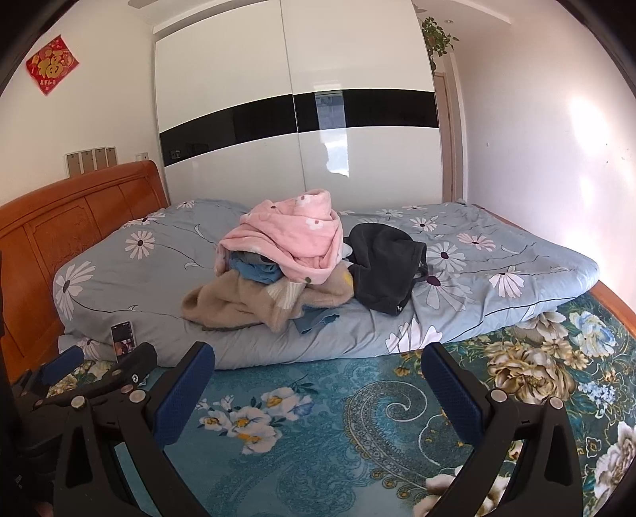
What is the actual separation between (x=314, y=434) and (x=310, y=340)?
0.193 meters

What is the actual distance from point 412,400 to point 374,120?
160.3 centimetres

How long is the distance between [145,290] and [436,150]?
1.857m

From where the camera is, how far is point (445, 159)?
2.820 metres

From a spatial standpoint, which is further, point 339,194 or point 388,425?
point 339,194

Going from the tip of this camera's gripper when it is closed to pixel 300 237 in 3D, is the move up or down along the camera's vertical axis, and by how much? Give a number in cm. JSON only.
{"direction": "up", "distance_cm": 11.0}

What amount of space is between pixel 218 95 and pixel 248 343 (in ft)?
5.463

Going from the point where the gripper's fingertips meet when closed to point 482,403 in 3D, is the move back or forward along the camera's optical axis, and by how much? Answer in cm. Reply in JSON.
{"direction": "back", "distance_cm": 6.7}

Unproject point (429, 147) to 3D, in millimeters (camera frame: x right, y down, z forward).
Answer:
(789, -883, 1423)

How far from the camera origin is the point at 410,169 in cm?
150.7

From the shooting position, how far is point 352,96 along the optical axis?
128.6cm

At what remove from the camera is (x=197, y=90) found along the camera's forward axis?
122.3 cm

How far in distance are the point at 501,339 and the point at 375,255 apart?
38.0 centimetres

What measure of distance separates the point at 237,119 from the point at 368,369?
165.1 cm

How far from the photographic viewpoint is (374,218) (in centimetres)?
111.2

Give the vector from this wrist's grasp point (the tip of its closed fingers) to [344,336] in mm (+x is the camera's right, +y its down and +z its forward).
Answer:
(55, 92, 354)

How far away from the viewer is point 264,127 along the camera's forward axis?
1.386 metres

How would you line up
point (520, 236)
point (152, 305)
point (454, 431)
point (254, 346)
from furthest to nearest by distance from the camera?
point (520, 236) > point (152, 305) > point (254, 346) > point (454, 431)

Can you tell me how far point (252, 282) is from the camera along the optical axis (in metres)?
0.536

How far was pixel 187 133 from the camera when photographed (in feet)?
4.504

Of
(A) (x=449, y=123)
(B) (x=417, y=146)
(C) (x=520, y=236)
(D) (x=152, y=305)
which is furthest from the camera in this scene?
(A) (x=449, y=123)

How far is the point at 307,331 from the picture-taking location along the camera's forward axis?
0.493 metres

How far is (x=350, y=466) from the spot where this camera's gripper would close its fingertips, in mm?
292

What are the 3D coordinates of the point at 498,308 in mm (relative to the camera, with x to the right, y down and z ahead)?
(406, 78, 435)

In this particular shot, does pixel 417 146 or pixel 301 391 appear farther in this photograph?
pixel 417 146

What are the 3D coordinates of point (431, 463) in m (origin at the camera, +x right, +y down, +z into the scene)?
(0.167, 0.278, 0.247)

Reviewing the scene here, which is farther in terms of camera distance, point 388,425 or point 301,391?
point 301,391
